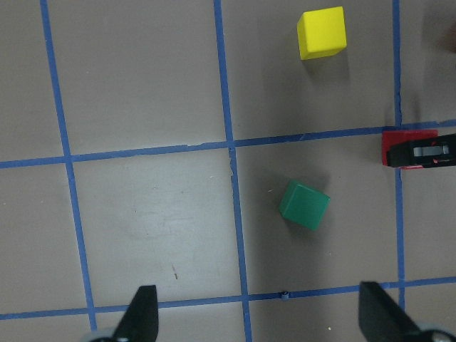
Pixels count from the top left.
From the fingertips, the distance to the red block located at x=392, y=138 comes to 38.7 centimeters.
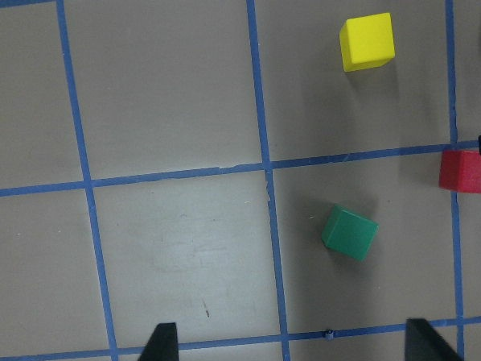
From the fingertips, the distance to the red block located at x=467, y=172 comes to 36.7 centimeters.
